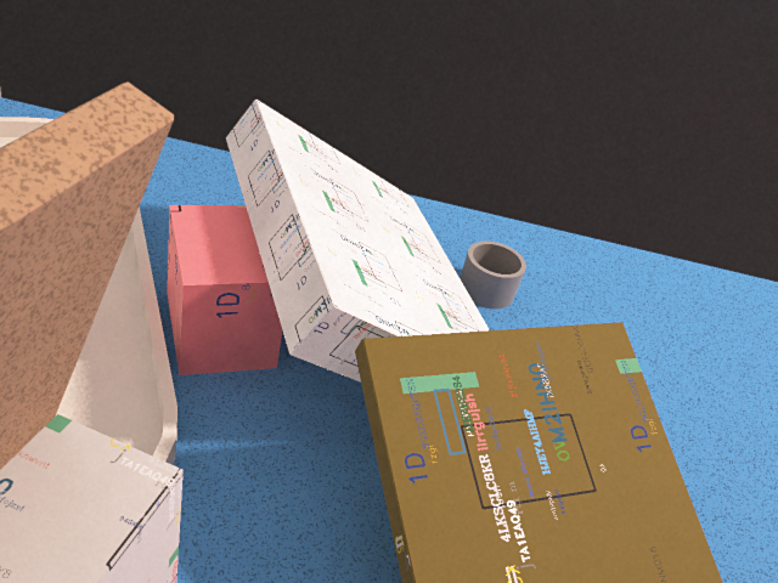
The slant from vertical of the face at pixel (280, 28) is 0 degrees.
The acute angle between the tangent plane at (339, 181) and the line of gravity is 59 degrees.
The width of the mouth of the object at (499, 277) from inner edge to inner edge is 3.0 centimeters.
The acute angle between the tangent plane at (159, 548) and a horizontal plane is 90 degrees.
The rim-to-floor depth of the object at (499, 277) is 2.1 centimeters.
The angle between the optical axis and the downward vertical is 53 degrees.
